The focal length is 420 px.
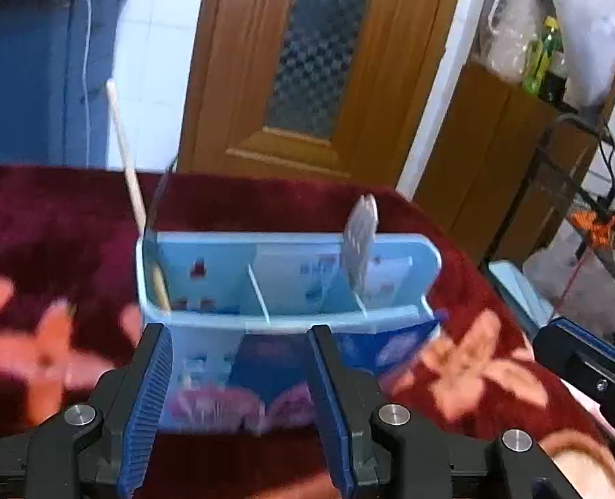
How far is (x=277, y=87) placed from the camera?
1.396 metres

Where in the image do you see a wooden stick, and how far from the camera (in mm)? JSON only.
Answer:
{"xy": [131, 172], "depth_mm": 198}

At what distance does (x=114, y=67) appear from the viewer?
130.0 cm

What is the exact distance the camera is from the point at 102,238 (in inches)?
13.81

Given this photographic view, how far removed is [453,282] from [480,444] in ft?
1.312

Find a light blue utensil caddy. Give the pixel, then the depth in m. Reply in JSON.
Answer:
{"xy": [285, 299], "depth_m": 0.269}

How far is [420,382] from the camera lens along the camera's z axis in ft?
1.144

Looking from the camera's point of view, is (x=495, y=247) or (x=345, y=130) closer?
(x=495, y=247)

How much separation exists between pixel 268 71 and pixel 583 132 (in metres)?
1.055

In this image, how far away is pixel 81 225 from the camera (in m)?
0.354

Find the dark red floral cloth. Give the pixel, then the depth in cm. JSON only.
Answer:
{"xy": [35, 251], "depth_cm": 30.7}

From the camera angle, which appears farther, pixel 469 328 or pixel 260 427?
pixel 469 328

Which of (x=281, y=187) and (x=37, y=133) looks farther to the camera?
(x=37, y=133)

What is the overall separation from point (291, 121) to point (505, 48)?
806 mm

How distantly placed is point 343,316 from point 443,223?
3.803 ft

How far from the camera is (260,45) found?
4.258 ft

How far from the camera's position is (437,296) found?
429 millimetres

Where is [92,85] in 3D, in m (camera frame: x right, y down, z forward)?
(-0.685, -0.532, 1.144)

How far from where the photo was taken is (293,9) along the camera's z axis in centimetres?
123.6

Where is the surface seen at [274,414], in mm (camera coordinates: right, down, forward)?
(-17, 98, 234)
